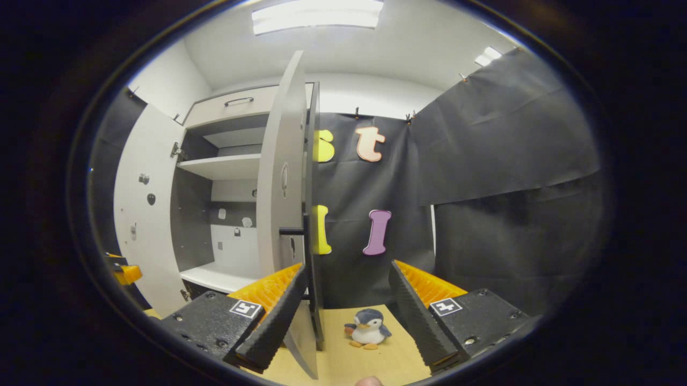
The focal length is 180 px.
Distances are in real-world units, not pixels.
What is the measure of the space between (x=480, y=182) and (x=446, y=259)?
0.476 m

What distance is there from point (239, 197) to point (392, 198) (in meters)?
0.794

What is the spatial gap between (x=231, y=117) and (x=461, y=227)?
3.391ft

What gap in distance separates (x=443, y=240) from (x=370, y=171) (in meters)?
0.599

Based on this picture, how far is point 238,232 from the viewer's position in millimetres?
597

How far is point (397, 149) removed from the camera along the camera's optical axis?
3.266ft

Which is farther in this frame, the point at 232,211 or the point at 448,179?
the point at 448,179

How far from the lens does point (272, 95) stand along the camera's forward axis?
1.394 feet

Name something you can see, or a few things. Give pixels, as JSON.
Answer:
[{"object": "penguin toy", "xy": [367, 328]}]

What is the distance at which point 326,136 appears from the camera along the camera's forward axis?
0.969 m

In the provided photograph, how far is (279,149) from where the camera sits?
182 millimetres

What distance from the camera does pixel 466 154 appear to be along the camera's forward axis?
59.8cm

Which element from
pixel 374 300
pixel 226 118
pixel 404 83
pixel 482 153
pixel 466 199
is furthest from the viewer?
pixel 404 83

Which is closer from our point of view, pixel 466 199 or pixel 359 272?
pixel 466 199

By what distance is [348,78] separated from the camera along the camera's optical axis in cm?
149.6

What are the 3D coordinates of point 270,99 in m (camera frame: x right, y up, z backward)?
(-0.233, 0.350, -0.421)

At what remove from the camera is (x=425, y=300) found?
0.079 m

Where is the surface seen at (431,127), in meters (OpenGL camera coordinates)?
(0.498, 0.449, -0.805)
